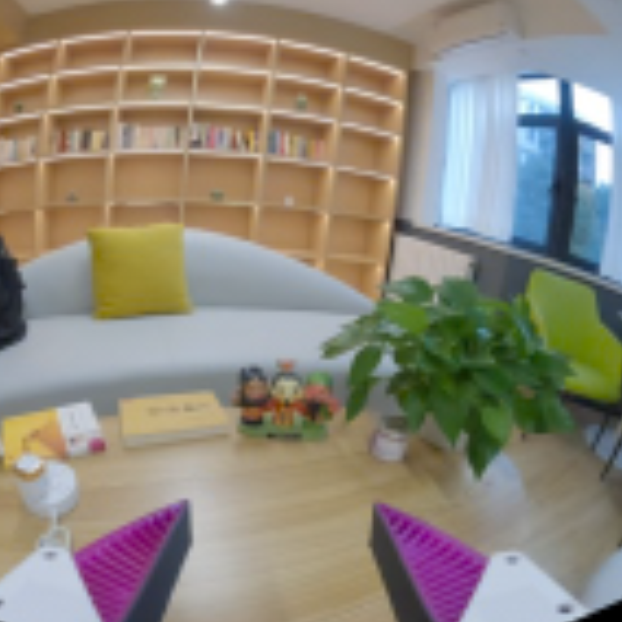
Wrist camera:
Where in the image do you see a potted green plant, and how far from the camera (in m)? (x=453, y=356), 0.59 m
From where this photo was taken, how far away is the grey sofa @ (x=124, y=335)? Along the camera's viewing axis, the grey sofa @ (x=124, y=335) is 1.17 m out.
